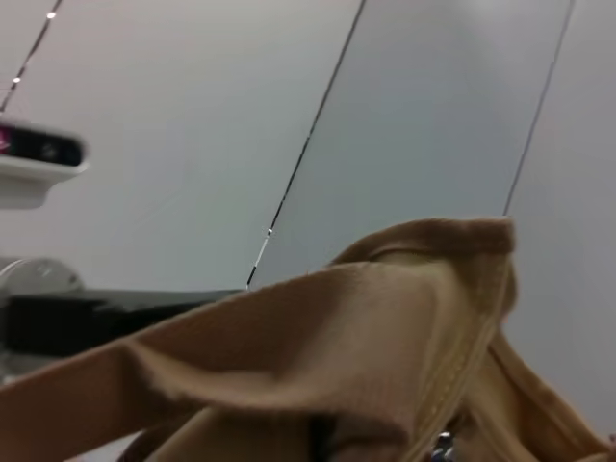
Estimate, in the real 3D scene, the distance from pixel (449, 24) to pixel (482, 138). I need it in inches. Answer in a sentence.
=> Taking depth into account, pixel (449, 24) and pixel (482, 138) are 8.8 inches apart.
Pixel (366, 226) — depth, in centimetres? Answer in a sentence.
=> In this image, the depth of pixel (366, 226) is roughly 82.0 centimetres.
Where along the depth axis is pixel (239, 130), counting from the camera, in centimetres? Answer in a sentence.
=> The distance from the camera to pixel (239, 130) is 91.5 centimetres.
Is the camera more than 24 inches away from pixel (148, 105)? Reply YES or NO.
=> YES
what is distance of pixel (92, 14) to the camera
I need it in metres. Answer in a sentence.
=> Pixel (92, 14) is at a depth of 0.788 metres.
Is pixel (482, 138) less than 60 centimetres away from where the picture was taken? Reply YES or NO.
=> NO
